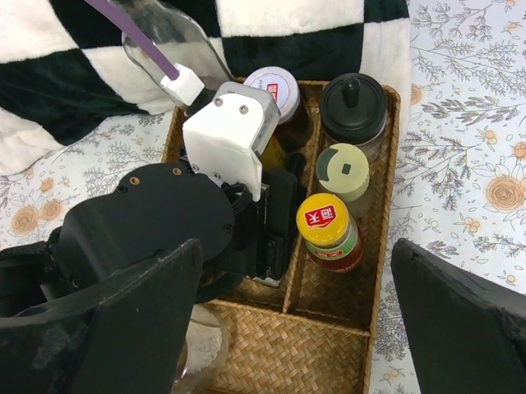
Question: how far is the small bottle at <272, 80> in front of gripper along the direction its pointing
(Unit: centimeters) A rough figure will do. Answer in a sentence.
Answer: Projected onto the approach axis, the distance from the fingertips to the small bottle at <272, 80> comes to 24 centimeters.

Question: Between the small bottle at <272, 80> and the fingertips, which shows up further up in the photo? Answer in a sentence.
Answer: The small bottle at <272, 80> is further up in the photo.

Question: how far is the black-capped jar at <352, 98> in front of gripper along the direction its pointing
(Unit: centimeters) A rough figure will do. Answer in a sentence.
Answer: Projected onto the approach axis, the distance from the fingertips to the black-capped jar at <352, 98> comes to 18 centimeters.

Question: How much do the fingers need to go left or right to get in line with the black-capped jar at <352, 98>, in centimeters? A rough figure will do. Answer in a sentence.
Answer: The TCP must translate sideways to align with the black-capped jar at <352, 98>, by 5 centimeters right.

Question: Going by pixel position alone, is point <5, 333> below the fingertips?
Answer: Yes.

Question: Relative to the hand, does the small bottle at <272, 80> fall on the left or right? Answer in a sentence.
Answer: The small bottle at <272, 80> lies to the gripper's left.

